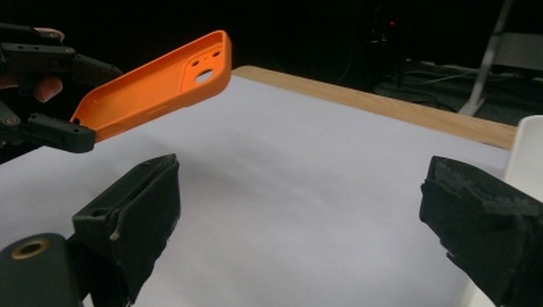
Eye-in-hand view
The camera is separated from the white table near [309, 168] by 14.1 inches.
Of the surface at [88, 167] and the surface at [397, 273], the lower depth value goes to the surface at [397, 273].
Measured from the camera, the case near [155, 86] is 9.6 inches away.
From where the picture was taken, the surface at [162, 105] is about 8.0 inches away.
Looking at the surface at [232, 234] and the surface at [538, 58], what sits nearer the lens is the surface at [232, 234].
Of the pair the surface at [101, 176] and the surface at [468, 64], the one farther out is the surface at [468, 64].
